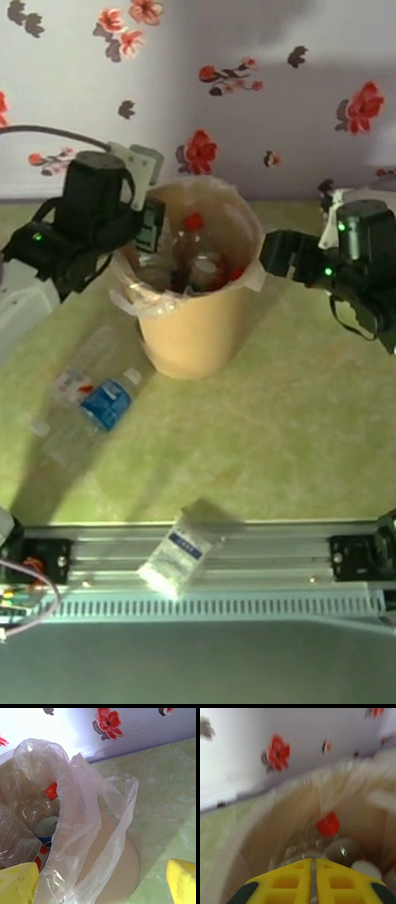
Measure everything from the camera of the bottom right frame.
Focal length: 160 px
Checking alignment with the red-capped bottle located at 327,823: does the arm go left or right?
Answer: right
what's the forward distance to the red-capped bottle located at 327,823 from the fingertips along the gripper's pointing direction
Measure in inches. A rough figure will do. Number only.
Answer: 4
